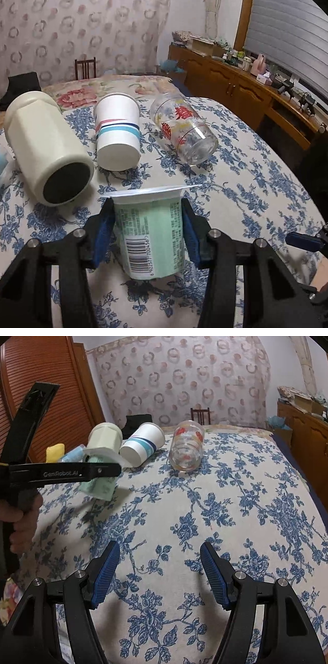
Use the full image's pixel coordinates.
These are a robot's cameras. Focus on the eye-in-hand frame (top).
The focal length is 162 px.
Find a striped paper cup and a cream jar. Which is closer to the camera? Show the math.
Striped paper cup: at (118, 135), depth ≈ 16.5 cm
Cream jar: at (44, 146), depth ≈ 11.7 cm
Comparison: 11.7 < 16.5
Answer: cream jar
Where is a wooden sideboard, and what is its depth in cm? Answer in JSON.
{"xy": [241, 88], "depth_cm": 107.4}
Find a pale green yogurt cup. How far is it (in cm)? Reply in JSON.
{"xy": [152, 233], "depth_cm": 8.7}
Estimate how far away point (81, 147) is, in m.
0.142
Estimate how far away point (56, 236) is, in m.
0.130
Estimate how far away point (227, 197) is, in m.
0.186
